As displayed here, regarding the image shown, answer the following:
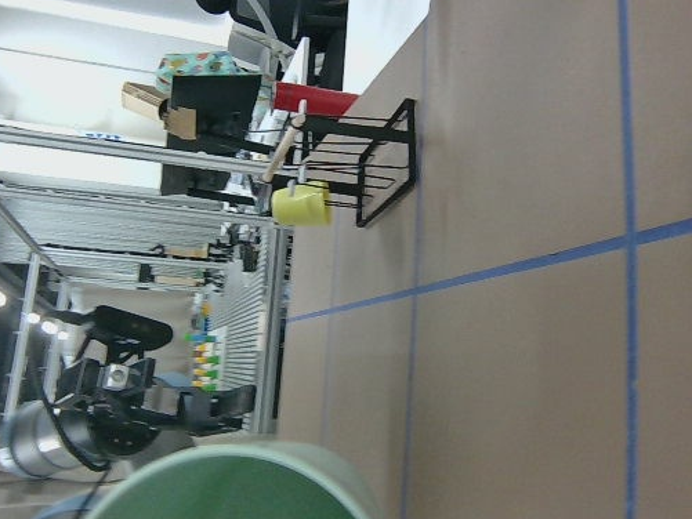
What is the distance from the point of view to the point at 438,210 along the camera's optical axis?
807 mm

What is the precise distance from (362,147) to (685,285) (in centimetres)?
76.9

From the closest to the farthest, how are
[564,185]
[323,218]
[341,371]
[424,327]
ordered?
[564,185] < [424,327] < [323,218] < [341,371]

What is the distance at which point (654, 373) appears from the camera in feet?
1.453

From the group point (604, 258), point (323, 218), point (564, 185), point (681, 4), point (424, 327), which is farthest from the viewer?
point (323, 218)

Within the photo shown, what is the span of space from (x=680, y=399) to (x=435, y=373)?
374mm

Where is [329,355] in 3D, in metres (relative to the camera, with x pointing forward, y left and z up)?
(1.218, 0.032, -0.182)

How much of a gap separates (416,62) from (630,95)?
0.479m

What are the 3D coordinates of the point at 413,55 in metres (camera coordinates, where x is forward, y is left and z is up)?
(0.937, -0.100, 0.302)

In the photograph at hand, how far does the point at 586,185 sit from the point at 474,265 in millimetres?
198

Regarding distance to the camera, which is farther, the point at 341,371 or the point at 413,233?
the point at 341,371

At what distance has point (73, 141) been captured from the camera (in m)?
1.511

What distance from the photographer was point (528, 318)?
1.959ft

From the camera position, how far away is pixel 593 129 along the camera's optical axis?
528 mm

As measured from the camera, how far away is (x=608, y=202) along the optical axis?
1.648ft

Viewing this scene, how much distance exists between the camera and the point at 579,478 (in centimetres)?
50.8

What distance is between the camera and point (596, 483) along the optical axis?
19.29 inches

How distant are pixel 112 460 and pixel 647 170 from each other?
0.484m

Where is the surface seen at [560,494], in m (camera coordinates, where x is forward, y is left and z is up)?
(0.529, -0.175, -0.193)

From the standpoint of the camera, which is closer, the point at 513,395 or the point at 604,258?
the point at 604,258

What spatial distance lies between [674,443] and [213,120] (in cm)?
223.0

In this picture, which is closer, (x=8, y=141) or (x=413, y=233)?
(x=413, y=233)

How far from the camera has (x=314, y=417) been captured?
1.280m
